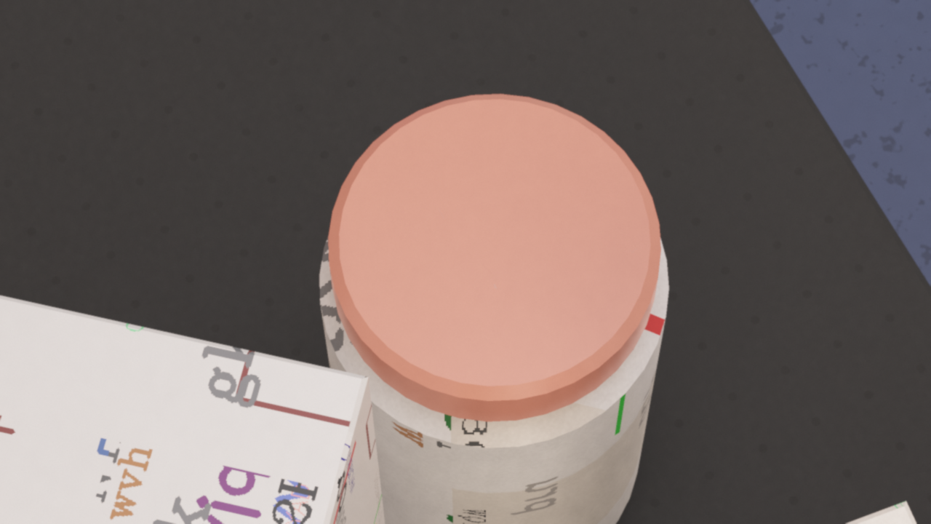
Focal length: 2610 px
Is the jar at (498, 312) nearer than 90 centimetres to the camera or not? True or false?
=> True.
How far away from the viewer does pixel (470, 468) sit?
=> Approximately 48.1 centimetres.
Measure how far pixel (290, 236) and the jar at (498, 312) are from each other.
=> Approximately 14.4 centimetres.
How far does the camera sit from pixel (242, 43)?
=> Approximately 61.2 centimetres.
